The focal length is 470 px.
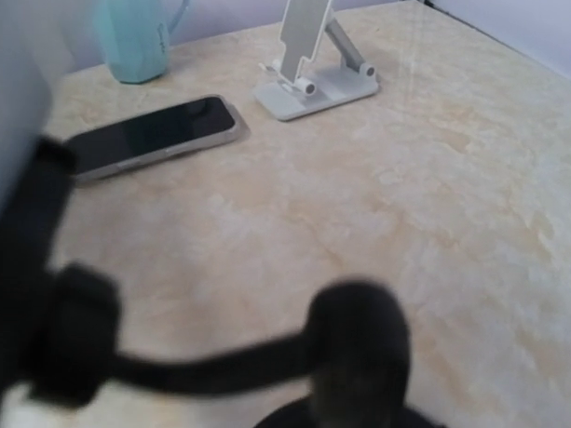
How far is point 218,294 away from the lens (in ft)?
0.913

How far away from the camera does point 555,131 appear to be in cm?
38.3

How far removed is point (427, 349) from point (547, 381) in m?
0.065

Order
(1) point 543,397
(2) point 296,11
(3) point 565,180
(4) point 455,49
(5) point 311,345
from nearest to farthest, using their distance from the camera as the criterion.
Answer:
(5) point 311,345 < (1) point 543,397 < (3) point 565,180 < (2) point 296,11 < (4) point 455,49

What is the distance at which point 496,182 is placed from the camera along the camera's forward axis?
1.104 ft

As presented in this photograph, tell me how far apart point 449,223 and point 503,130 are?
136 mm

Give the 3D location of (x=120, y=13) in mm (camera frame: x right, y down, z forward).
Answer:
(-160, -195, 427)

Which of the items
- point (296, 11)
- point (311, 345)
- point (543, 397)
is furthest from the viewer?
point (296, 11)

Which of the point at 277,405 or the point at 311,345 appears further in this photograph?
the point at 277,405

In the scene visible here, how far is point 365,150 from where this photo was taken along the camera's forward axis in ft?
1.235

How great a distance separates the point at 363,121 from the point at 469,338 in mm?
225

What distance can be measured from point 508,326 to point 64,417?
24.4 centimetres

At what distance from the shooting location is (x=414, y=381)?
228 millimetres

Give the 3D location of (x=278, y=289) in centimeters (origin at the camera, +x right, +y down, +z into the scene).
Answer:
(-0.4, 4.5, 27.8)

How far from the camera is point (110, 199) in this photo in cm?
35.2

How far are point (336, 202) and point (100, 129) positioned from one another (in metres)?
0.227

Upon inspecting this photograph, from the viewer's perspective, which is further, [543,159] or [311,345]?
[543,159]

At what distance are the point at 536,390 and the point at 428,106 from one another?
0.279 metres

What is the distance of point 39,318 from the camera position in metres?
0.074

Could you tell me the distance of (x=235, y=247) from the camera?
12.05 inches

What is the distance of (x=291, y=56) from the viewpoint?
0.411 m

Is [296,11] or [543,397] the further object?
[296,11]

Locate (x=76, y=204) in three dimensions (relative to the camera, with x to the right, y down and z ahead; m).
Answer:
(-0.162, -0.008, 0.351)
